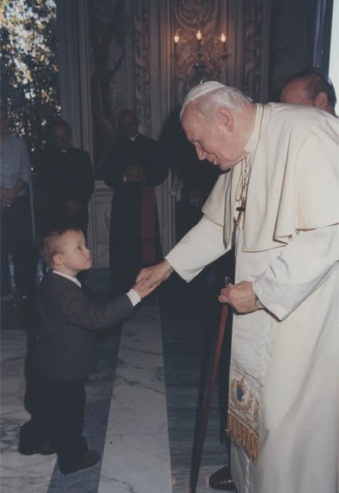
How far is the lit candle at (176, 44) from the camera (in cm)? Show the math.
Edges: (176, 32), (176, 56)
Actual size ≈ 32.6 cm
Size in the image = 56 - 32 = 24 px
Focal length ≈ 480 px
Depth = focal length · actual size / size in the image = 480 · 32.6 / 24 = 652.0 cm
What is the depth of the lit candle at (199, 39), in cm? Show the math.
Edges: (198, 29), (199, 50)
Actual size ≈ 27.4 cm
Size in the image = √((199 - 198)² + (50 - 29)²) = 21 px
Depth = focal length · actual size / size in the image = 480 · 27.4 / 21 = 626.3 cm
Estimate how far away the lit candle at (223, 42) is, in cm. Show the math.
Edges: (223, 32), (223, 55)
Actual size ≈ 30.0 cm
Size in the image = 55 - 32 = 23 px
Depth = focal length · actual size / size in the image = 480 · 30.0 / 23 = 626.1 cm
